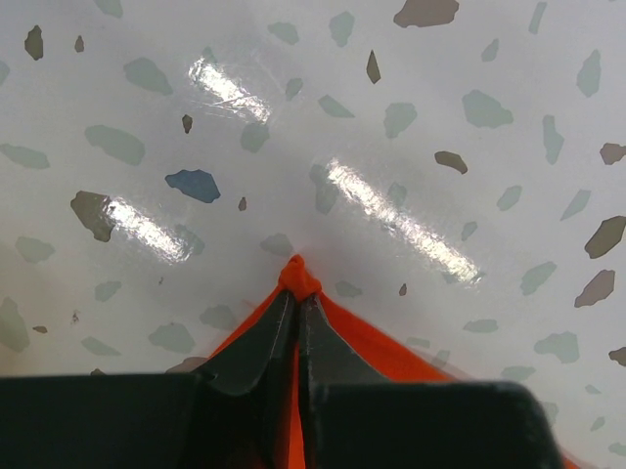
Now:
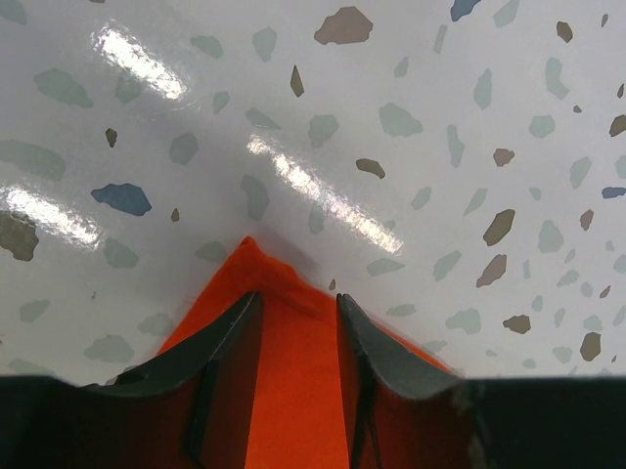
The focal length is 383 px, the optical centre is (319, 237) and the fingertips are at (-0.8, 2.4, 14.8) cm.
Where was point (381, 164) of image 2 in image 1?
[464, 158]
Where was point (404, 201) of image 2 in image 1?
[489, 201]
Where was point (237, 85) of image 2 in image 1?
[311, 71]
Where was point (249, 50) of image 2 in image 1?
[326, 35]
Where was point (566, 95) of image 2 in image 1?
out of view
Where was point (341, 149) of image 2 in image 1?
[419, 141]
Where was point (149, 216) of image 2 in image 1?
[217, 204]
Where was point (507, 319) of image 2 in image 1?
[614, 349]
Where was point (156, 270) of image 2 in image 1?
[221, 259]
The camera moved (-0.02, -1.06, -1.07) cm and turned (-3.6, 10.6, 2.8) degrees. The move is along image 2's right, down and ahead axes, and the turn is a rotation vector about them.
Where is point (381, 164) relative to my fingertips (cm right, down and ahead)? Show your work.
In image 1: (464, 158)
Lens distortion: small
Without the rotation = (464, 158) rotated by (3.6, -10.6, -2.8) degrees = (385, 132)
Shift in y = 132 − 164 = -32 px
Pixels from centre = 132 − 237 = -105 px
Depth = (focal length × move down − pixels from centre × move ahead) ÷ shift = (383 × (-1.06) − (-105) × (-1.07)) ÷ (-32) = (-405.98 − 112.35) ÷ (-32) = -518.33 ÷ (-32) = 16.2 cm
Right of the camera = (x − centre x) × depth ÷ focal length = (381 − 319) × 16.2 ÷ 383 = 2.6 cm
Down from the camera = (y − centre y) × depth ÷ focal length = (164 − 237) × 16.2 ÷ 383 = -3.1 cm
Offset = (right, down, depth) − fingertips = (2.6, -3.1, 16.2) − (-0.8, 2.4, 14.8) = (3.4, -5.5, 1.4) cm
Between the fingers? no
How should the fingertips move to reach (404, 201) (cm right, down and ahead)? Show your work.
In image 1: (489, 201)
Lens distortion: small
Without the rotation = (489, 201) rotated by (3.6, -10.6, -2.8) degrees = (408, 173)
Shift in y = 173 − 201 = -28 px
Pixels from centre = 173 − 237 = -64 px
Depth = (focal length × move down − pixels from centre × move ahead) ÷ shift = (383 × (-1.06) − (-64) × (-1.07)) ÷ (-28) = (-405.98 − 68.48) ÷ (-28) = -474.46 ÷ (-28) = 16.9 cm
Right of the camera = (x − centre x) × depth ÷ focal length = (404 − 319) × 16.9 ÷ 383 = 3.8 cm
Down from the camera = (y − centre y) × depth ÷ focal length = (201 − 237) × 16.9 ÷ 383 = -1.6 cm
Offset = (right, down, depth) − fingertips = (3.8, -1.6, 16.9) − (-0.8, 2.4, 14.8) = (4.6, -4.0, 2.1) cm
Between the fingers? no
